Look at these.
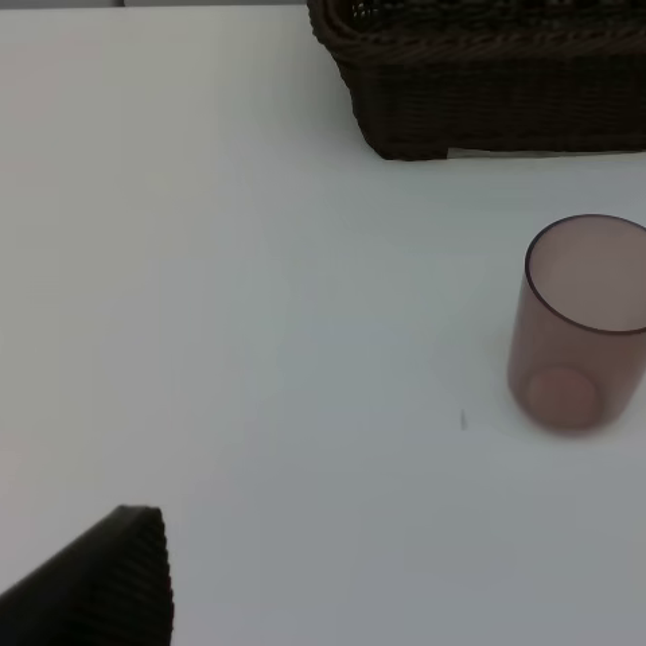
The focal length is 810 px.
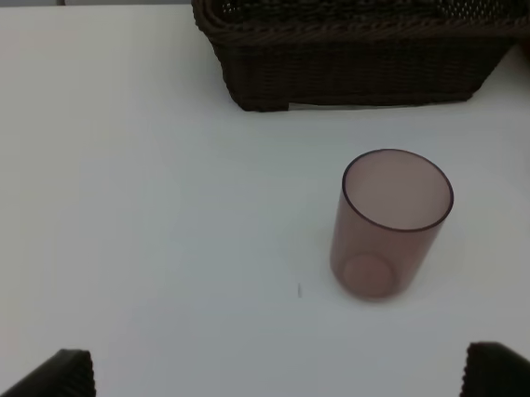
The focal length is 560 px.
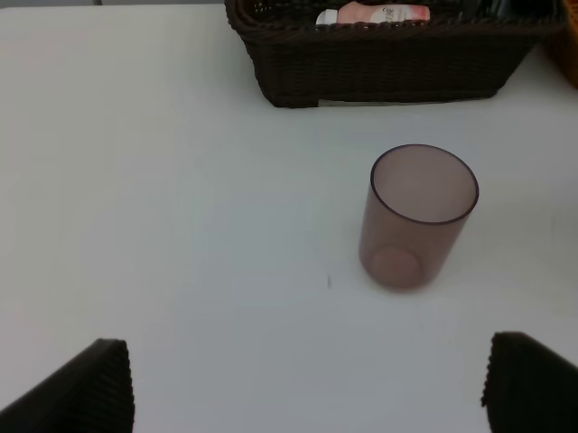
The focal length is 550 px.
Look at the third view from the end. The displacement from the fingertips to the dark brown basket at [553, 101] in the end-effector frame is 8.6 cm right, 0.8 cm up and 40.6 cm forward.
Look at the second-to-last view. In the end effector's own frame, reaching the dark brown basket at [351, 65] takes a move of 7.6 cm right, 1.2 cm up and 40.1 cm forward.
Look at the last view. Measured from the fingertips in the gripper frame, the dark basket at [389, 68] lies 8.5 cm right, 0.8 cm up and 40.6 cm forward.
